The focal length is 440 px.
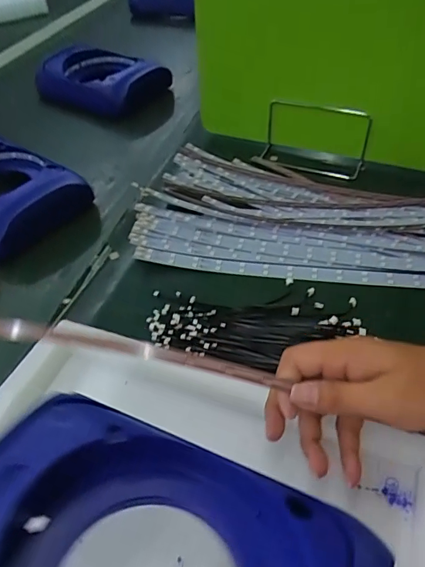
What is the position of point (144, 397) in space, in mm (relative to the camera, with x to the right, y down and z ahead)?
(-62, 105, 406)

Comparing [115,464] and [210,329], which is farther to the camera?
[210,329]

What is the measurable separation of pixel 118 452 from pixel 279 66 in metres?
0.492

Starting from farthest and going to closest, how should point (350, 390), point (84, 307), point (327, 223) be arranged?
1. point (327, 223)
2. point (84, 307)
3. point (350, 390)

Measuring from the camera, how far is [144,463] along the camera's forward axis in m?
0.269

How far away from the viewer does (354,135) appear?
70.7cm

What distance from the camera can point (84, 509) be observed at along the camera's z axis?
251mm

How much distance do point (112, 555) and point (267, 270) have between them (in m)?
0.325

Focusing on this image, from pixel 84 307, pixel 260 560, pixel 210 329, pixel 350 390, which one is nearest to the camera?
pixel 260 560

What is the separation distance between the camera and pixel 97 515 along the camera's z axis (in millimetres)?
252

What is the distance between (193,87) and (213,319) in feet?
1.824

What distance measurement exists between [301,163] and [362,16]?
13.69 inches

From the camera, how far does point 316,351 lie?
309 millimetres

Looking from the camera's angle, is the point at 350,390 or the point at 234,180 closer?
the point at 350,390

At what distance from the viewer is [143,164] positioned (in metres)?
0.882

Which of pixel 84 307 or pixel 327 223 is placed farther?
pixel 327 223

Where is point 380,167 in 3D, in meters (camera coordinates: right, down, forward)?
(0.247, -0.171, 0.653)

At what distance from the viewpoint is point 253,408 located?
37.6cm

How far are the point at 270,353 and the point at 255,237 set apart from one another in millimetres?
184

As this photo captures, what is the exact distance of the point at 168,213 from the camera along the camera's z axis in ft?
1.926

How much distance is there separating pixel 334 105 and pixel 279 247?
23.7cm

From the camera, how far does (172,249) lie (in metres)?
0.546

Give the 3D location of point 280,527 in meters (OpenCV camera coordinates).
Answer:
(0.037, 0.131, 0.239)
